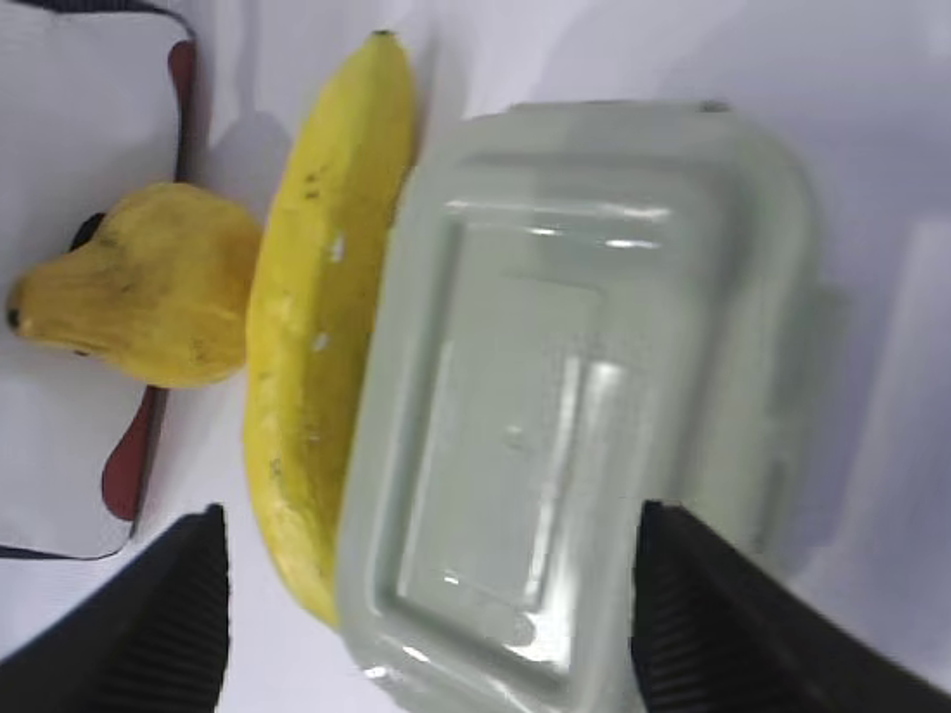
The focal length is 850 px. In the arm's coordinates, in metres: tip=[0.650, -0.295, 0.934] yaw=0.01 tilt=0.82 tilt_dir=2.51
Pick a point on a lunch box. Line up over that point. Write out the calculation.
Lunch box: pixel (571, 431)
Where the gripper would land: (614, 520)
Gap right in the picture ≈ -0.009 m
Gap up in the picture ≈ 0.017 m
Picture right, in the arm's axes = (cos(yaw), sin(yaw)) = (cos(0.01), sin(0.01)) = (1.000, 0.010)
Picture up, in the arm's axes = (-sin(yaw), cos(yaw)) = (-0.010, 1.000)
Move = gap right × picture right + gap up × picture up = -0.009 × (1.000, 0.010) + 0.017 × (-0.010, 1.000) = (-0.009, 0.017) m
Target = tip + move = (0.650, -0.295) + (-0.009, 0.017) = (0.641, -0.278) m
Distance to move = √((-0.009)² + 0.017²) = 0.019 m
Lined up before the move (within 0.02 m)? 0.019 < 0.02, so yes
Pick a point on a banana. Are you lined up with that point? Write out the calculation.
Banana: pixel (319, 312)
Where the gripper would land: (614, 520)
Gap right in the picture ≈ -0.116 m
Gap up in the picture ≈ 0.052 m
Picture right, in the arm's axes = (cos(yaw), sin(yaw)) = (cos(0.01), sin(0.01)) = (1.000, 0.010)
Picture up, in the arm's axes = (-sin(yaw), cos(yaw)) = (-0.010, 1.000)
Move = gap right × picture right + gap up × picture up = -0.116 × (1.000, 0.010) + 0.052 × (-0.010, 1.000) = (-0.117, 0.051) m
Target = tip + move = (0.650, -0.295) + (-0.117, 0.051) = (0.533, -0.244) m
Distance to move = √((-0.117)² + 0.051²) = 0.128 m
Lined up (within 0.02 m)? 0.128 ≥ 0.02, so no
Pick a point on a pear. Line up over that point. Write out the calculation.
Pear: pixel (144, 286)
Where the gripper would land: (614, 520)
Gap right in the picture ≈ -0.172 m
Gap up in the picture ≈ 0.063 m
Picture right, in the arm's axes = (cos(yaw), sin(yaw)) = (cos(0.01), sin(0.01)) = (1.000, 0.010)
Picture up, in the arm's axes = (-sin(yaw), cos(yaw)) = (-0.010, 1.000)
Move = gap right × picture right + gap up × picture up = -0.172 × (1.000, 0.010) + 0.063 × (-0.010, 1.000) = (-0.173, 0.061) m
Target = tip + move = (0.650, -0.295) + (-0.173, 0.061) = (0.477, -0.234) m
Distance to move = √((-0.173)² + 0.061²) = 0.183 m
Lined up before the move (within 0.02 m)? 0.183 ≥ 0.02, so no
